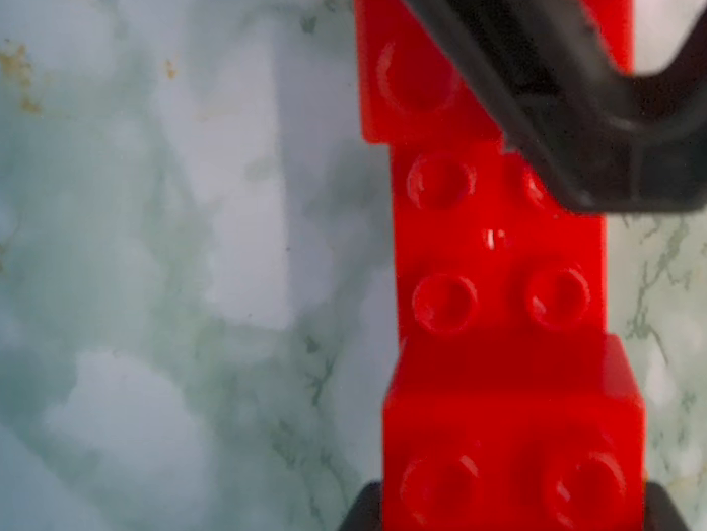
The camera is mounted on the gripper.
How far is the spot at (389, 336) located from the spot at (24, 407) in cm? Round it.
7 centimeters
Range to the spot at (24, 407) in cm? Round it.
16 centimeters
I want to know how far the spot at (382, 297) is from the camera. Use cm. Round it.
14 centimeters
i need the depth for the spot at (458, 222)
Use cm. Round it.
9 centimeters
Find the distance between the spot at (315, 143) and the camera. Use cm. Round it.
14 centimeters
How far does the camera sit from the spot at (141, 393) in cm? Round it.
16 centimeters
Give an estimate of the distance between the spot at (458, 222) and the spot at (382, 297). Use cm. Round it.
6 centimeters
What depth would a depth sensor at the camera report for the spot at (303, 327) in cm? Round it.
15 centimeters
